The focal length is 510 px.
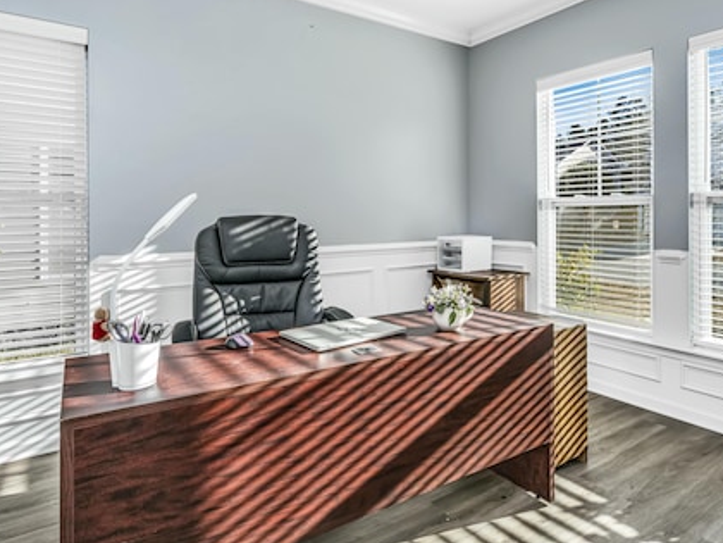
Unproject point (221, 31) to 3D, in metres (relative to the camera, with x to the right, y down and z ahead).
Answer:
(-0.89, -1.52, 3.17)

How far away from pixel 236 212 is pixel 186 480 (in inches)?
83.2

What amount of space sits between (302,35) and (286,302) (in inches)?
78.2

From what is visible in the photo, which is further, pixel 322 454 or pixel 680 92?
pixel 680 92

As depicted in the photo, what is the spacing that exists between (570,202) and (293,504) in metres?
3.06

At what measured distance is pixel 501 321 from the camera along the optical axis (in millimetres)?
2318

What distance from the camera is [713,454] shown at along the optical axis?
2728 mm

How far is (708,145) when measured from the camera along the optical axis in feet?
9.86

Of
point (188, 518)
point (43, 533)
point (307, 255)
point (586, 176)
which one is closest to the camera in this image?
point (188, 518)

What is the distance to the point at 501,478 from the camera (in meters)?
2.49

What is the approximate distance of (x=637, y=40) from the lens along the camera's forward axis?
3236mm

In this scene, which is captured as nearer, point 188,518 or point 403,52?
point 188,518

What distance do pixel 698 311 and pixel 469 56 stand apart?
9.10 feet

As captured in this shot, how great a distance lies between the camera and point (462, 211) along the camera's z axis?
458cm

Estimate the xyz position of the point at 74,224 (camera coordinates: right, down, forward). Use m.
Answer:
(-1.59, -0.26, 2.84)

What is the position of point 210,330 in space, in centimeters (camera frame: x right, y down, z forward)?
(-71, 27, 243)

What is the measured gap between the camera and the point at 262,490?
1.61 m

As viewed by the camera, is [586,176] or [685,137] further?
[586,176]

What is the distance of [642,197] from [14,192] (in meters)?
3.74

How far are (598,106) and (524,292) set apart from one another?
1492mm

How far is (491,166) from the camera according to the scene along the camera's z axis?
4.36m

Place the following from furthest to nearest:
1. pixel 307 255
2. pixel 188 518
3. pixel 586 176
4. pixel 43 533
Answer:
pixel 586 176 > pixel 307 255 > pixel 43 533 > pixel 188 518

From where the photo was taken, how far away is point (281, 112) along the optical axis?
3451 mm
